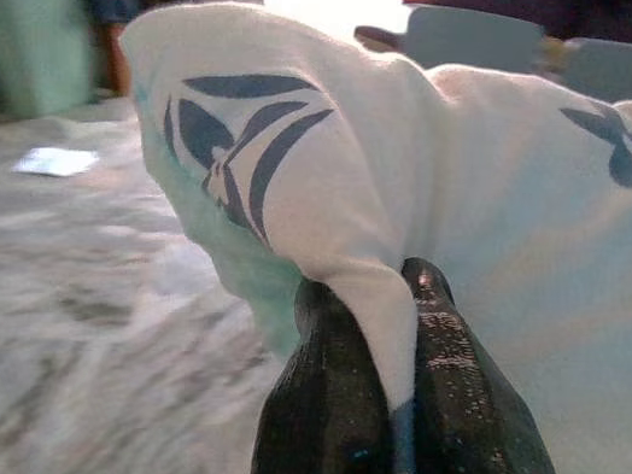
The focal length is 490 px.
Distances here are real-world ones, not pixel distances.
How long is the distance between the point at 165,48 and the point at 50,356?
41.32 inches

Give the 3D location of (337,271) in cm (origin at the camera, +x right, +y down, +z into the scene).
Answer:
(0.3, 0.5, 7.4)

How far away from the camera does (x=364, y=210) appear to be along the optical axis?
0.284 ft

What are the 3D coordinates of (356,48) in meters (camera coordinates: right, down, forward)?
(0.010, -0.047, 0.124)

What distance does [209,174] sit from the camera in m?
0.11

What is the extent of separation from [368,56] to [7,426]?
102.3 cm

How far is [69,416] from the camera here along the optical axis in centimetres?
90.5

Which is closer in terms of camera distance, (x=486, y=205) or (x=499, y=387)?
(x=499, y=387)

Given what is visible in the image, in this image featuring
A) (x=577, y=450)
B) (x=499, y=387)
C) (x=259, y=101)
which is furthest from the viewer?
(x=259, y=101)

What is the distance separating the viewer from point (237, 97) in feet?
0.36

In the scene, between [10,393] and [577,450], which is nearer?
[577,450]

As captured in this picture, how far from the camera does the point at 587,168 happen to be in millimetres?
121

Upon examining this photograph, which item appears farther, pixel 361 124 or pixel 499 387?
pixel 361 124

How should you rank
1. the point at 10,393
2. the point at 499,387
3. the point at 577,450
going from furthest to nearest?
the point at 10,393
the point at 577,450
the point at 499,387

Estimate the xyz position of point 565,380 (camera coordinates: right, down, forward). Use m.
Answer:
(0.051, 0.030, 0.096)

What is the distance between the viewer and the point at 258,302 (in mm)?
117

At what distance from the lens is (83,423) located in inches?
35.29

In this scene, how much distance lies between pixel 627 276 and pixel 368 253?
2.78 inches

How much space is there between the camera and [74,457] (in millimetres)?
852

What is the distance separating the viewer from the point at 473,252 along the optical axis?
11.0cm

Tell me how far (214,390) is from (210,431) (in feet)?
0.29

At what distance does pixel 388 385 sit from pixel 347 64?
0.276ft

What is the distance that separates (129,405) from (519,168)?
0.96 meters
